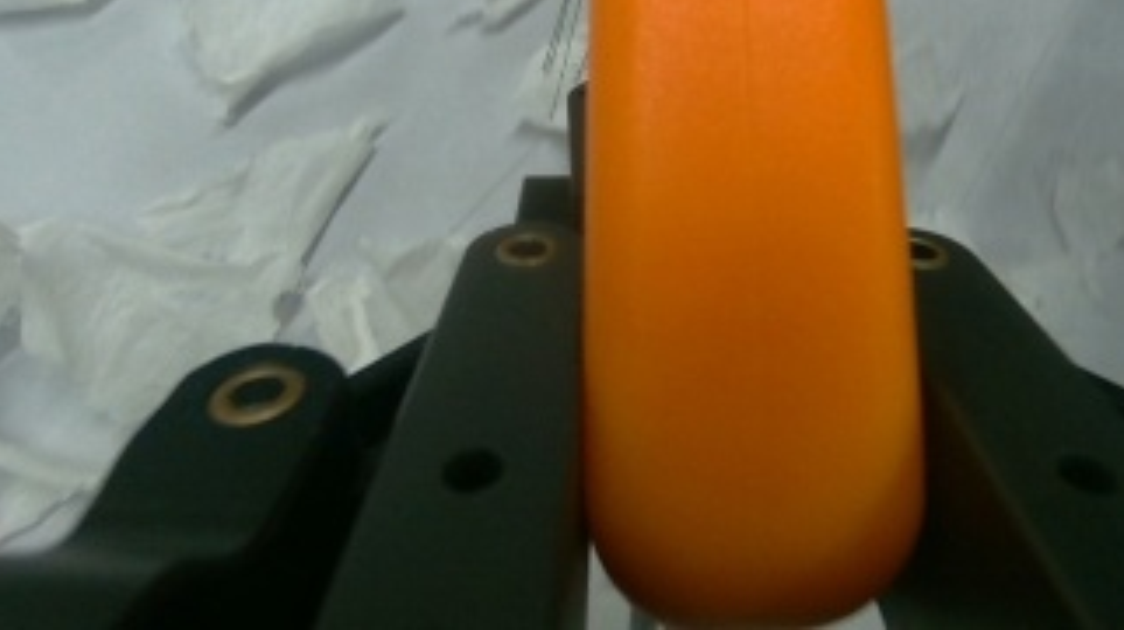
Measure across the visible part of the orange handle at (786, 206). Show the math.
Physical span ≈ 2.8 cm
Edges: (590, 206), (901, 206)
Apparent span = 901 - 590 = 311 px
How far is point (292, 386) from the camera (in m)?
0.066
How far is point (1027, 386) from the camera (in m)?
0.065
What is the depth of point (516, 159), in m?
0.181
